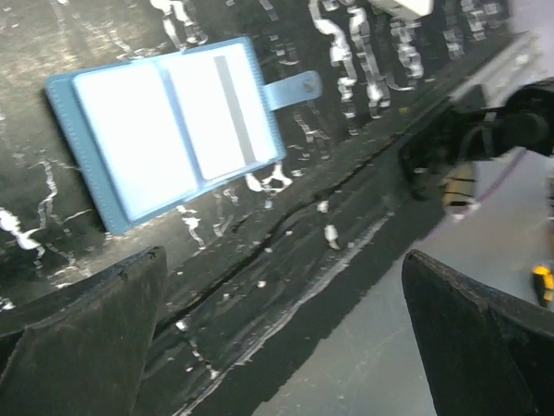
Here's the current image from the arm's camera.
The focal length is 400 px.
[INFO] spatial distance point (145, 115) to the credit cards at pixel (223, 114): 61 mm
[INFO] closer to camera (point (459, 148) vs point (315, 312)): point (315, 312)
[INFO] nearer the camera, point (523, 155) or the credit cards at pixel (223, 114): the credit cards at pixel (223, 114)
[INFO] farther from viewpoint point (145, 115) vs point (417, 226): point (417, 226)
